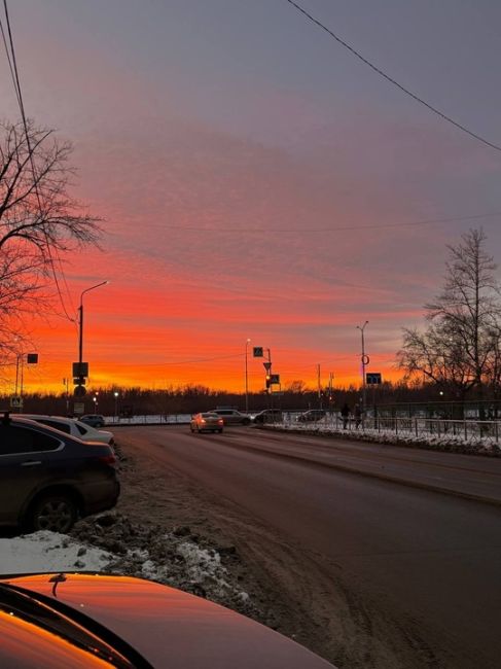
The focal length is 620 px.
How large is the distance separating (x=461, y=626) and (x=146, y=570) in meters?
2.91

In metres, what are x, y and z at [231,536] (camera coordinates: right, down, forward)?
(-0.26, 2.84, 8.70)

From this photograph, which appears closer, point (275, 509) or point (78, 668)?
point (78, 668)

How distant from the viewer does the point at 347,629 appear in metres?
5.10

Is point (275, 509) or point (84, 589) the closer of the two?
point (84, 589)

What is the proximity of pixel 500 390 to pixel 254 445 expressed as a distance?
2312 cm

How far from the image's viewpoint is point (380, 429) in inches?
1453

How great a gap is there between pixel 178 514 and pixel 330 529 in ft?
9.03

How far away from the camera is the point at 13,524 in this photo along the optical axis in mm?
7961

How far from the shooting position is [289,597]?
594 centimetres

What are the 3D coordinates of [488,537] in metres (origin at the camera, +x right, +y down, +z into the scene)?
(3.21, 2.74, 8.36)

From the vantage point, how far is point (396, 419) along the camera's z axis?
35.3 metres

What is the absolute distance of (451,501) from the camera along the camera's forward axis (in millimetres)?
11344

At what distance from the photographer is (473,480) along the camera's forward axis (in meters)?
14.7

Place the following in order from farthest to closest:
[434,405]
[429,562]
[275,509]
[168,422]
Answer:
[168,422] > [434,405] > [275,509] > [429,562]

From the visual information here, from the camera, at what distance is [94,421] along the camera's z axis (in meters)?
66.2

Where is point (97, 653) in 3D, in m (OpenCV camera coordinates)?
(-0.50, 1.05, 2.04)

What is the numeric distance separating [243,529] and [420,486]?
5.66 m

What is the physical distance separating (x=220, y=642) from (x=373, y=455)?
21278 millimetres

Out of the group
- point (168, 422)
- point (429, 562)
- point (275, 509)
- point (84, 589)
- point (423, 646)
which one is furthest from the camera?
point (168, 422)

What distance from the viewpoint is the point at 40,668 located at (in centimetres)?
179

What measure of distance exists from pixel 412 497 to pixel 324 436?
2671 cm

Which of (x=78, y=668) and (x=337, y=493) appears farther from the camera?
(x=337, y=493)
